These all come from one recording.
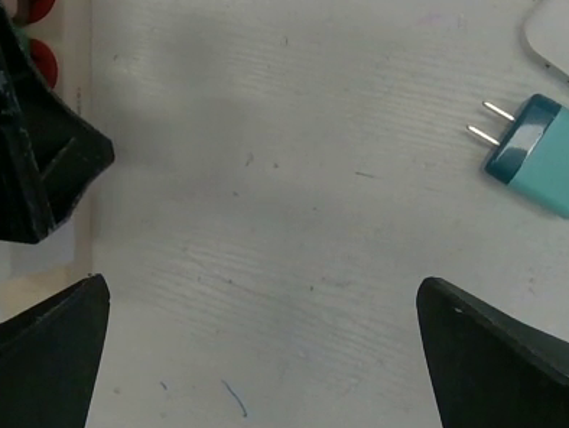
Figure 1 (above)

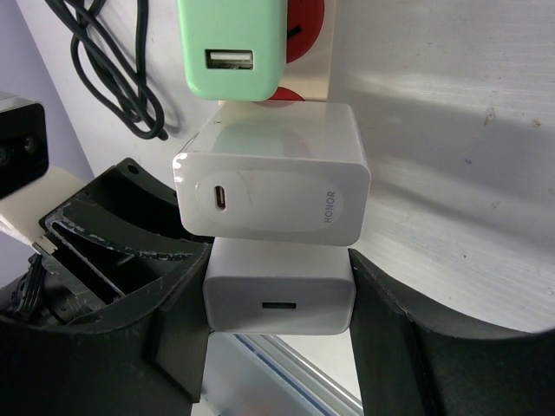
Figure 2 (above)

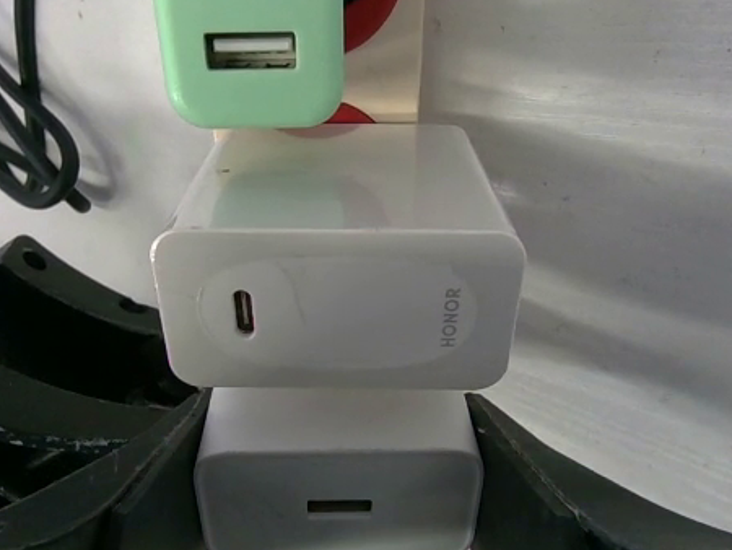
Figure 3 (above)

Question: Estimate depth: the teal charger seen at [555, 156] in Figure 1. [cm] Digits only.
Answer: 24.9

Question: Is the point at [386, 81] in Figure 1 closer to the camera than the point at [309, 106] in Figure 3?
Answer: no

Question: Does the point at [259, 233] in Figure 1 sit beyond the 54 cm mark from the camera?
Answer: no

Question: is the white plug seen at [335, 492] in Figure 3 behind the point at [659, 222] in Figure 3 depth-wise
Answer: no

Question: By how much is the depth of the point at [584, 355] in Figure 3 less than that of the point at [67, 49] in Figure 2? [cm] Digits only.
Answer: 25.9

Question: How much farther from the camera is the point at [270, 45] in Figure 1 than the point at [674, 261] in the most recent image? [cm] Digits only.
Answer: 16.2

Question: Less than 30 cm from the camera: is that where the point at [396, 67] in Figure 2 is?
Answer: yes

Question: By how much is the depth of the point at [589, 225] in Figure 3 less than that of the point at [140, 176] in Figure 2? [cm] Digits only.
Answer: 6.4

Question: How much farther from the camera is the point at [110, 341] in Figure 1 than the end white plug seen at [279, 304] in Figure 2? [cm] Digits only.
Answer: 22.0

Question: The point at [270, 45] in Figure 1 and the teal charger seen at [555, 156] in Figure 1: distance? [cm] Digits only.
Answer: 15.1

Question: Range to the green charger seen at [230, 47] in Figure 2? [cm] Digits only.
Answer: 10.2

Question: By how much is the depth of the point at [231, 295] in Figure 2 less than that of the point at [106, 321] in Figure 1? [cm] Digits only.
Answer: 3.1

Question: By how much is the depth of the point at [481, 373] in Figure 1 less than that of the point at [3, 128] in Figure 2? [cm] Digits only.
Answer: 4.5

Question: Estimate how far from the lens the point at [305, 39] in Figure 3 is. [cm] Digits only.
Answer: 11.0

